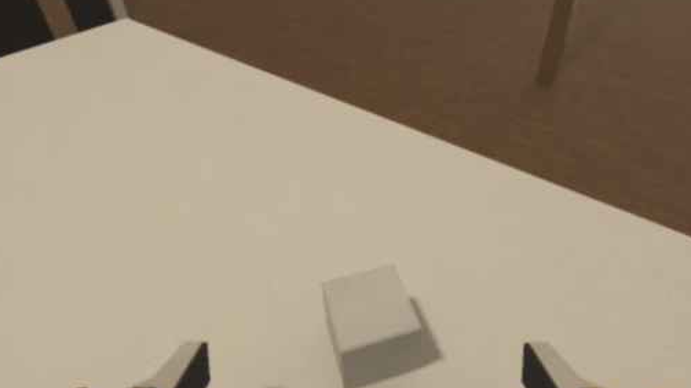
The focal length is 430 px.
gripper-frame in-plane TCP move to the surface at x=306, y=147 = Left: 1.5 inches, up: 1.6 inches.
finger alignment to the surface at x=139, y=143 = Left: 6.0 inches, up: 1.6 inches.
hand lateral shift for the cube = Right: 0.1 inches.
fingertip distance (the surface at x=511, y=321) = 3.2 inches.
fingertip plane to the cube = 0.8 inches.
